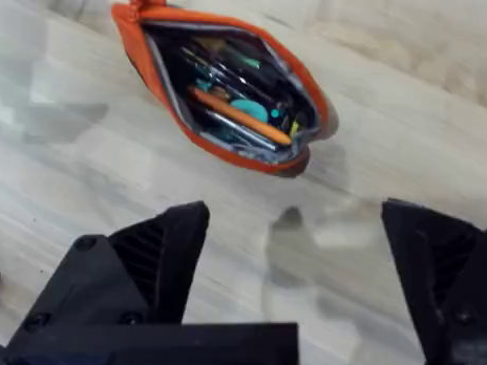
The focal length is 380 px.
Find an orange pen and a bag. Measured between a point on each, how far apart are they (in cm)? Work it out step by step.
Orange pen: at (240, 117), depth ≈ 34.9 cm
Bag: at (226, 88), depth ≈ 36.7 cm
Difference across the image ≈ 3.5 cm
Depth difference = 36.7 − 34.9 = 1.8 cm
Distance = √(difference across the image² + depth difference²) = √(3.5² + 1.8²) = 3.9 cm
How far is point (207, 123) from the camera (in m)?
0.369
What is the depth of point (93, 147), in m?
0.419
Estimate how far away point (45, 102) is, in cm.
42.9
